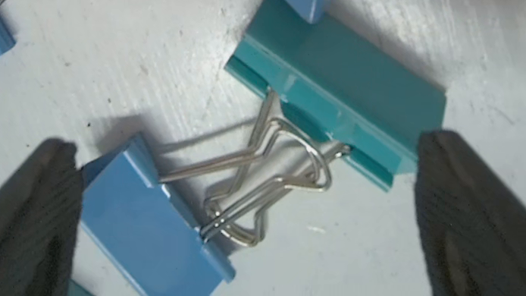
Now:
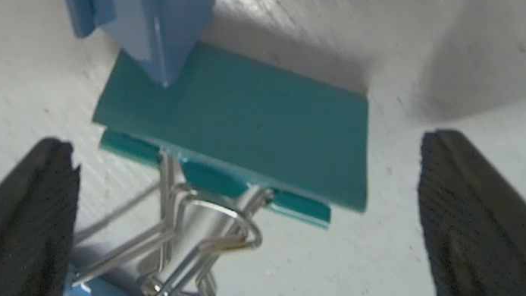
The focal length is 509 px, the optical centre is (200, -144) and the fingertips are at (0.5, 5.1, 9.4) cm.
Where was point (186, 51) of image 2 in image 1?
[323, 7]
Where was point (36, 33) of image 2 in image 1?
out of view
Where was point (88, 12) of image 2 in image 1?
out of view
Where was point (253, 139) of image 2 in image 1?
[355, 87]
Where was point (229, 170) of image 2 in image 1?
[322, 114]
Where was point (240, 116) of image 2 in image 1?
[347, 69]
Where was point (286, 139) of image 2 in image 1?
[379, 97]
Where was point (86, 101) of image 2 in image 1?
[215, 33]
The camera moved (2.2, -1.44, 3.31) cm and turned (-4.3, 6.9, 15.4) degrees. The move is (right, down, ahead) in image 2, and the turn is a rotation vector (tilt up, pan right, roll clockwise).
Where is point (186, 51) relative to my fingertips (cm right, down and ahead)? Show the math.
Same point in image 1: (323, 7)
Lens distortion: small
With the camera's turn undone = (323, 7) rotated by (4.3, -6.9, -15.4) degrees = (288, -65)
Disparity in y = -65 - 51 = -116 px
Pixels from centre = -65 - (-144) = 79 px
Depth = (focal length * move down - pixels from centre * move ahead) / disparity = (509 * (-1.44) - 79 * 3.31) / (-116) = (-732.96 - 261.49) / (-116) = -994.45 / (-116) = 8.6 cm
Right of the camera ~ -0.3 cm
Down from the camera ~ 3.0 cm
From the fingertips = (right, down, depth) - fingertips = (-0.3, 3.0, 8.6) - (0.5, 5.1, 9.4) = (-0.8, -2.1, -0.8) cm
Would the fingertips close on that exact spot? no
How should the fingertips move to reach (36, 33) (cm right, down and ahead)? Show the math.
Same point in image 1: out of view, so can't triangulate
Depth by eye ~ 10.2 cm
Right of the camera ~ -3.3 cm
Down from the camera ~ 3.3 cm
From the fingertips = (right, down, depth) - fingertips = (-3.3, 3.3, 10.2) - (0.5, 5.1, 9.4) = (-3.8, -1.8, 0.8) cm
Would the fingertips close on that exact spot? maybe
